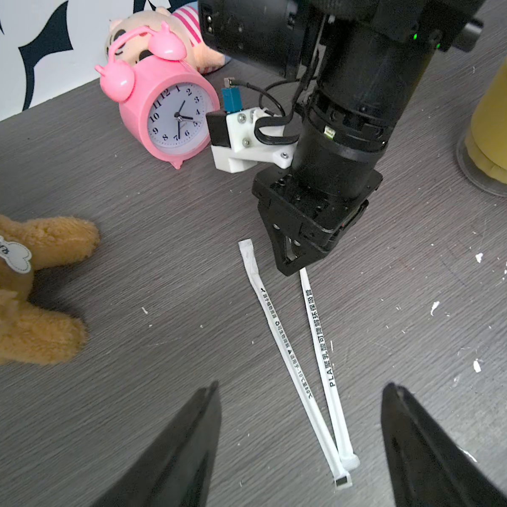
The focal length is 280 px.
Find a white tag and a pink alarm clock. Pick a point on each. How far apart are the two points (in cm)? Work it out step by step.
White tag: at (10, 250), depth: about 24.7 cm
Pink alarm clock: at (165, 97), depth: about 30.6 cm
Offset across the image: about 18.8 cm
Depth offset = 30.6 - 24.7 = 5.9 cm
Straight-line distance = sqrt(offset across the image^2 + depth offset^2) = sqrt(18.8^2 + 5.9^2) = 19.7 cm
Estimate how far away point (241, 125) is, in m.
0.217
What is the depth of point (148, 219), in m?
0.346
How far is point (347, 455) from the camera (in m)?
0.247
